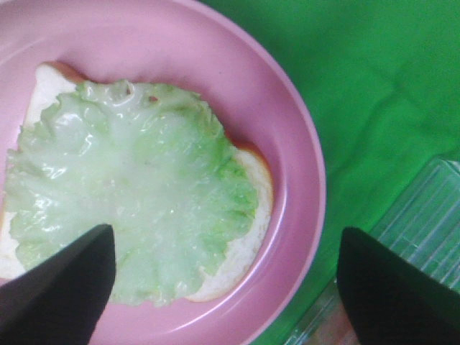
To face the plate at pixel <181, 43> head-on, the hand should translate two centimetres left and six centimetres up.
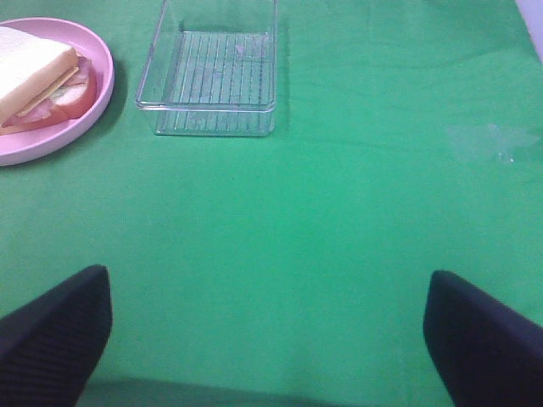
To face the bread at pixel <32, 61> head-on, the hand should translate twenty-four centimetres left and four centimetres up.
